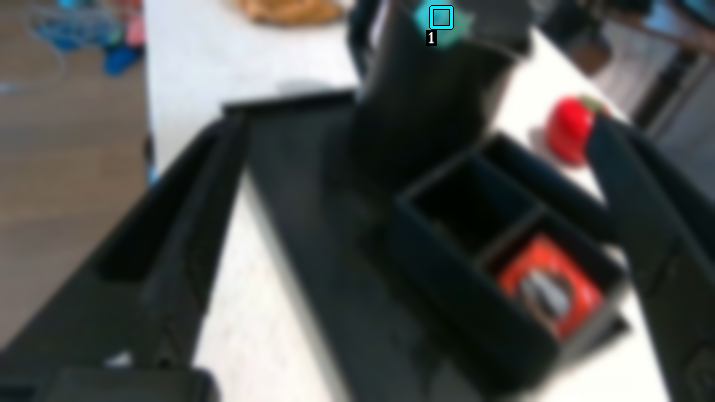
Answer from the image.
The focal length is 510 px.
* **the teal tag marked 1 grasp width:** 39 millimeters
